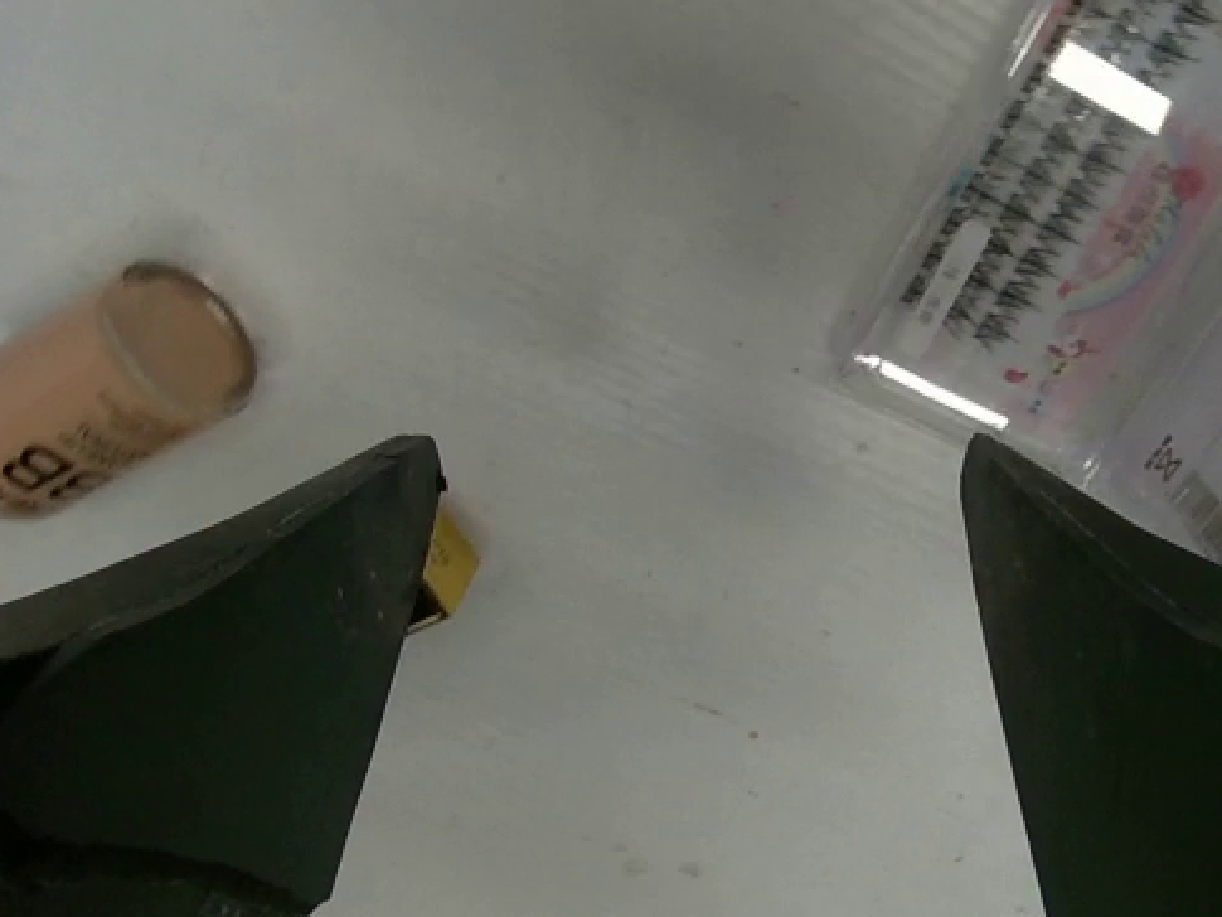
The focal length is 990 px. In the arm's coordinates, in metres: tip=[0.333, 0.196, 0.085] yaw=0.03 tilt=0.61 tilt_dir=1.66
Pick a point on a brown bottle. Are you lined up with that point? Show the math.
Brown bottle: at (142, 364)
Spot straight below the gripper: (726, 340)
Offset right in the image ≈ -0.112 m
Offset up in the image ≈ 0.002 m
Image right, in the arm's axes = (cos(yaw), sin(yaw)) = (cos(0.03), sin(0.03)) = (1.000, 0.030)
Image up, in the arm's axes = (-sin(yaw), cos(yaw)) = (-0.030, 1.000)
Move = offset right × image right + offset up × image up = -0.112 × (1.000, 0.030) + 0.002 × (-0.030, 1.000) = (-0.112, -0.001) m
New position = tip + move = (0.333, 0.196) + (-0.112, -0.001) = (0.221, 0.195) m
Length of the move = √((-0.112)² + (-0.001)²) = 0.112 m
Lined up (within 0.02 m)? 0.112 ≥ 0.02, so no
